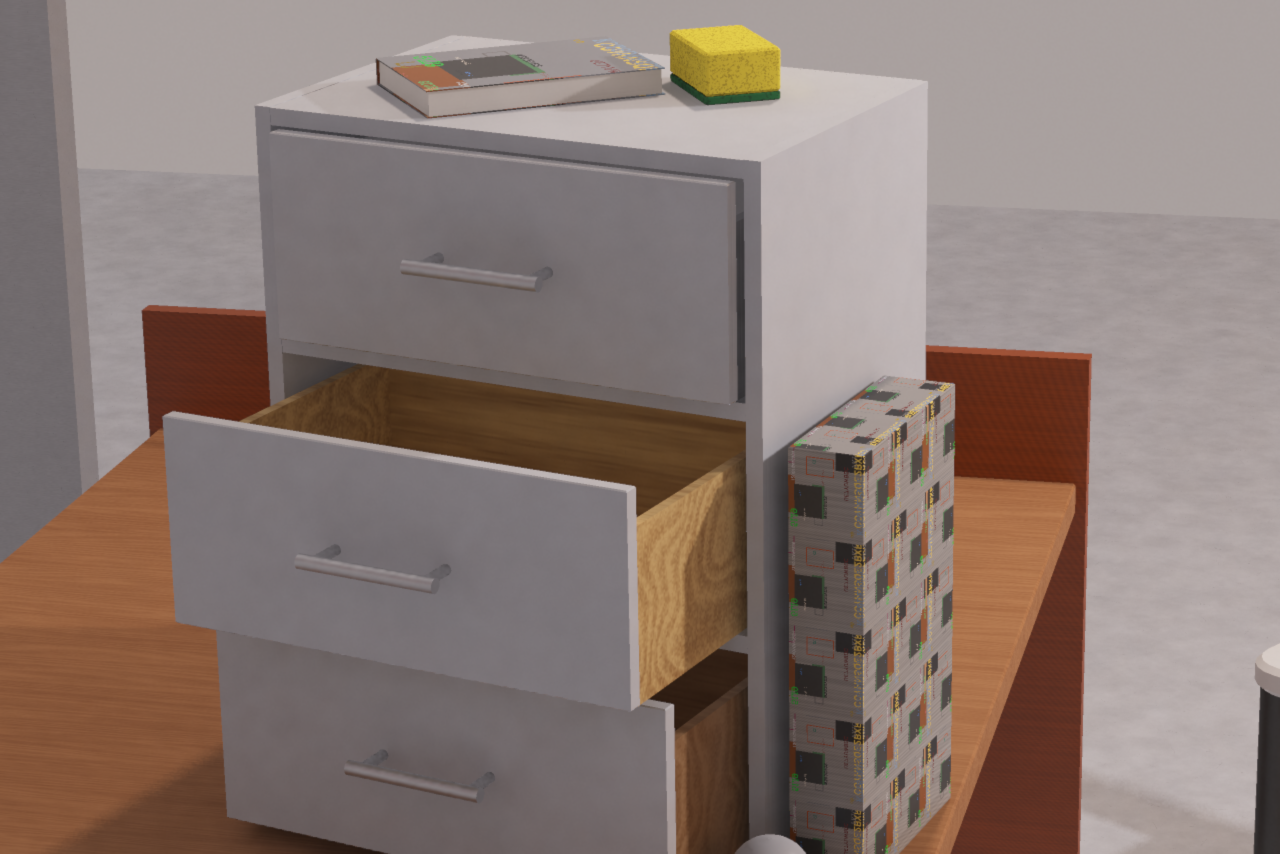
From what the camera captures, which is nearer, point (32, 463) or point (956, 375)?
point (956, 375)

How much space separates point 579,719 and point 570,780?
4.7 cm

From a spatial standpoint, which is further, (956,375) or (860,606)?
(956,375)

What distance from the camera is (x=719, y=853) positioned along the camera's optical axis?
2431 millimetres

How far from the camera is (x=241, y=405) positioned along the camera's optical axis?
11.266 ft

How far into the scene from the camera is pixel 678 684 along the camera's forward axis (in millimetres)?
2642

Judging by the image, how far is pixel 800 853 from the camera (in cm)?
237.8

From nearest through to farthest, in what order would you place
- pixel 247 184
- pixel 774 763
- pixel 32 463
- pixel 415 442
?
1. pixel 774 763
2. pixel 415 442
3. pixel 32 463
4. pixel 247 184

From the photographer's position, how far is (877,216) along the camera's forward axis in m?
2.469

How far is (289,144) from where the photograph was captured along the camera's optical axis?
96.84 inches

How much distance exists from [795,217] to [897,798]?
0.431m

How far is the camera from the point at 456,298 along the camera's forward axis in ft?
7.964

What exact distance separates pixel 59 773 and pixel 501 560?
1.754ft

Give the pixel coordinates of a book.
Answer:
[518, 76]

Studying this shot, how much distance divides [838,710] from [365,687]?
333mm

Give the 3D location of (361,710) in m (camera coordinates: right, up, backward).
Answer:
(-0.196, -0.200, -2.448)

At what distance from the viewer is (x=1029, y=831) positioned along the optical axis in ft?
11.070

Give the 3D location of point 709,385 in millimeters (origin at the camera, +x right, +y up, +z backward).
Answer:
(47, 28, -2347)
